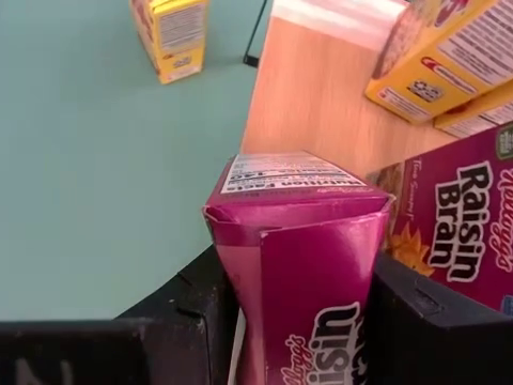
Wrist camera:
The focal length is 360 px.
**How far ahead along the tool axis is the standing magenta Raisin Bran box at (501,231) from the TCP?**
0.013 meters

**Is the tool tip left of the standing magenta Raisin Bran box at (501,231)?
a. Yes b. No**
a. Yes

